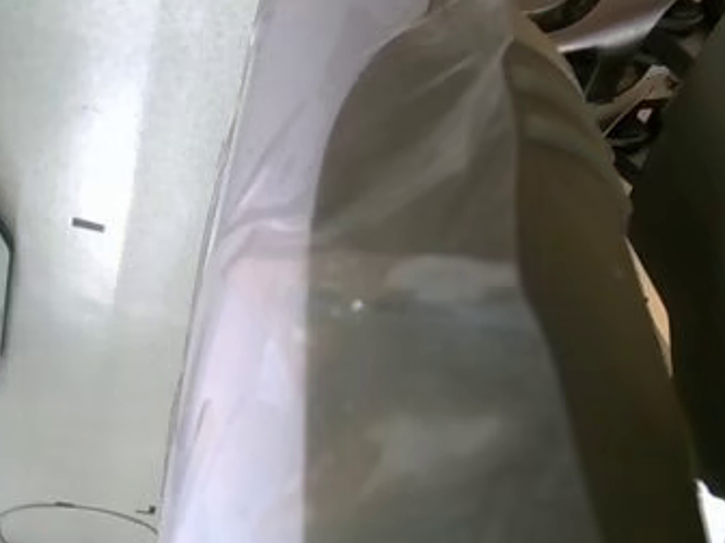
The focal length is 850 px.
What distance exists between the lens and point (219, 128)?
94.1 cm

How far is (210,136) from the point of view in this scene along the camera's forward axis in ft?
3.122

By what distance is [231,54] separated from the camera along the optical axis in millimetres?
865

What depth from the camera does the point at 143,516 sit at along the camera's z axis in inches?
72.63
